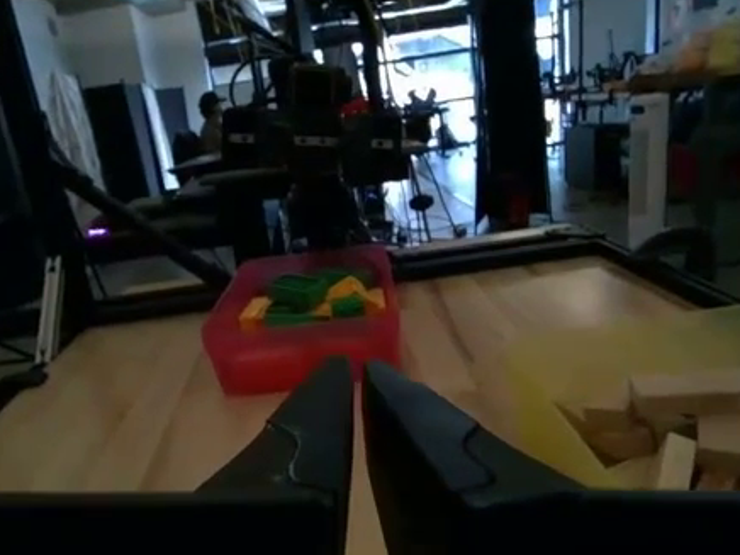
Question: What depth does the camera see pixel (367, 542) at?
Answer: 0.33 meters

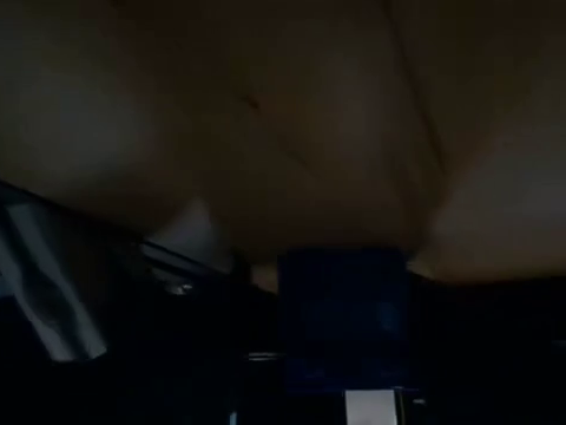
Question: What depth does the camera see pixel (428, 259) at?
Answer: 0.09 meters

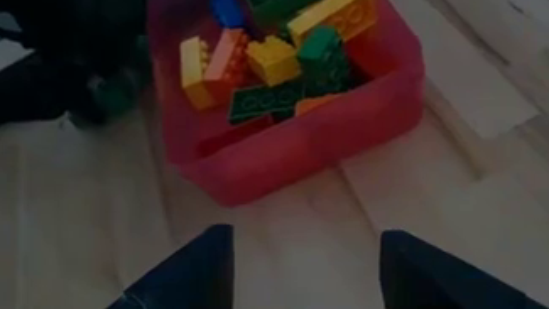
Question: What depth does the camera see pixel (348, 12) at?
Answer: 0.41 meters

